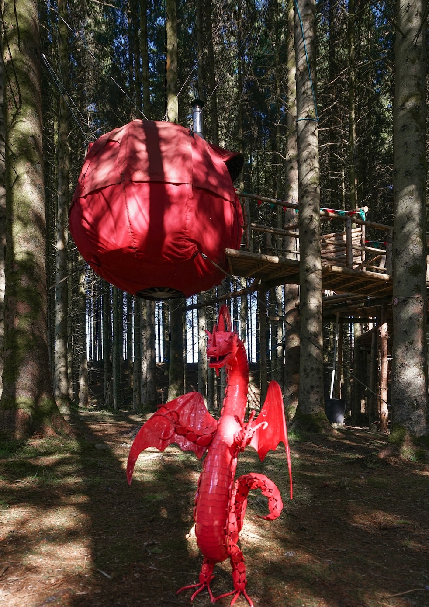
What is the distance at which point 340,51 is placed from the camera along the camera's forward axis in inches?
697

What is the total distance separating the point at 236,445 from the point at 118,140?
2391 millimetres

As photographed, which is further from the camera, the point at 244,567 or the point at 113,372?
the point at 113,372

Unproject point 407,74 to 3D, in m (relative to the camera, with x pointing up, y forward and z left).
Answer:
(3.38, 6.84, -2.84)

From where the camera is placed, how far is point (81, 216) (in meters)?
3.41

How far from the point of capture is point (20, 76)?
6.02 metres

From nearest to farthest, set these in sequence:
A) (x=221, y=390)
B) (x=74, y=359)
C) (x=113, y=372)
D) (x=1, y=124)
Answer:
(x=1, y=124), (x=221, y=390), (x=113, y=372), (x=74, y=359)

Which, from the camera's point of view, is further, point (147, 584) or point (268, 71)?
point (268, 71)

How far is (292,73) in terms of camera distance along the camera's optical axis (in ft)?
38.3

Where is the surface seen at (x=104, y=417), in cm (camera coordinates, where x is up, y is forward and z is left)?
(-258, 1033, 250)

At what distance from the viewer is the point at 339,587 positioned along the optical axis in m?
2.95

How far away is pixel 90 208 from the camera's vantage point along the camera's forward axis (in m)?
3.35

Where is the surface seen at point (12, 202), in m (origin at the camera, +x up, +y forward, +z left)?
(1.35, 5.99, 2.68)

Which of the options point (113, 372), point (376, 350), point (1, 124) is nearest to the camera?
point (1, 124)

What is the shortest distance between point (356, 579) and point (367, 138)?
61.6 ft

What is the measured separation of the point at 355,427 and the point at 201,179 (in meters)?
10.3

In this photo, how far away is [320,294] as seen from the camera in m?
8.40

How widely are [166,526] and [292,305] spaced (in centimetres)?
771

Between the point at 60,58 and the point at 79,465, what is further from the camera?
the point at 60,58

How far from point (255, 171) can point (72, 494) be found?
19.7 meters

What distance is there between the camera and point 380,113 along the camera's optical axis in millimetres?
18631

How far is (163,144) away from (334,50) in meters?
16.0

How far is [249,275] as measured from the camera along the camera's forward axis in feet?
29.8
